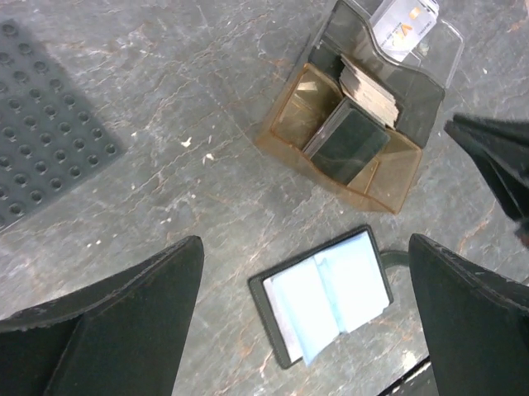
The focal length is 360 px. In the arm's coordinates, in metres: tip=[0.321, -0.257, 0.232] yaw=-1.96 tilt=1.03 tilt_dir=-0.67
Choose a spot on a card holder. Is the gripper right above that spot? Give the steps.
Card holder: at (265, 313)
Going straight down, the gripper lands at: (210, 236)
Error right in the picture ≈ 0.056 m
Error up in the picture ≈ -0.080 m
Picture right, in the arm's axes = (cos(yaw), sin(yaw)) = (cos(-1.96), sin(-1.96)) = (-0.379, -0.925)
Picture up, in the arm's axes = (-sin(yaw), cos(yaw)) = (0.925, -0.379)
Move = error right · picture right + error up · picture up = 0.056 · (-0.379, -0.925) + (-0.080) · (0.925, -0.379) = (-0.095, -0.021) m
New position = tip + move = (0.321, -0.257) + (-0.095, -0.021) = (0.226, -0.278) m
Length of the move = √((-0.095)² + (-0.021)²) = 0.097 m
Lined up (within 0.02 m)? 0.097 ≥ 0.02, so no
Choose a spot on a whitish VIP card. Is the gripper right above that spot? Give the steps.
Whitish VIP card: at (404, 18)
Going straight down, the gripper lands at: (210, 236)
Error right in the picture ≈ 0.201 m
Error up in the picture ≈ 0.243 m
Picture right, in the arm's axes = (cos(yaw), sin(yaw)) = (cos(-1.96), sin(-1.96)) = (-0.379, -0.925)
Picture up, in the arm's axes = (-sin(yaw), cos(yaw)) = (0.925, -0.379)
Move = error right · picture right + error up · picture up = 0.201 · (-0.379, -0.925) + 0.243 · (0.925, -0.379) = (0.149, -0.278) m
New position = tip + move = (0.321, -0.257) + (0.149, -0.278) = (0.470, -0.535) m
Length of the move = √(0.149² + (-0.278)²) = 0.315 m
Lined up (within 0.02 m)? 0.315 ≥ 0.02, so no
